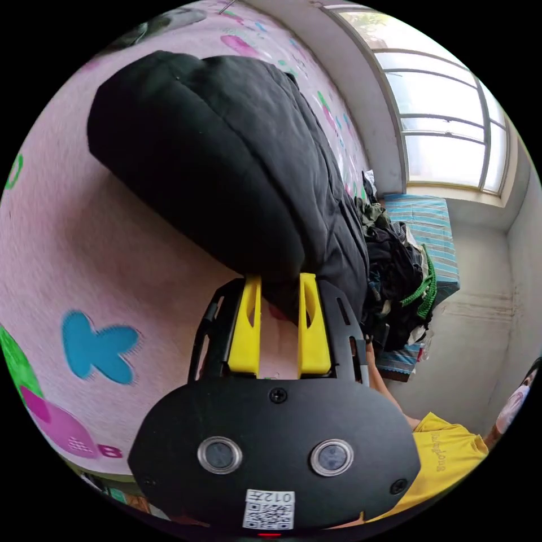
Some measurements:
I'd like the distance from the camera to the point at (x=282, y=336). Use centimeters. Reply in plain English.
Relative to the camera, the point at (x=282, y=336) sits at a depth of 35.7 centimeters.
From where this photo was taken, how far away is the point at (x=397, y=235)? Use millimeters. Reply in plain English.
The camera is separated from the point at (x=397, y=235) by 807 millimeters.
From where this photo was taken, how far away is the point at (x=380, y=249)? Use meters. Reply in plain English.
Seen from the camera, the point at (x=380, y=249) lies at a depth of 0.806 meters.
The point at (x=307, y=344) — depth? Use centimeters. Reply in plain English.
The distance between the lens and the point at (x=307, y=344) is 7.1 centimeters.
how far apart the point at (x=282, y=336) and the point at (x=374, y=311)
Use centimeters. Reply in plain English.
Measured point to point, the point at (x=282, y=336) and the point at (x=374, y=311) are 71.4 centimeters apart.
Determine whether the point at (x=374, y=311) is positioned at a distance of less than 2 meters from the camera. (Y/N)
Y
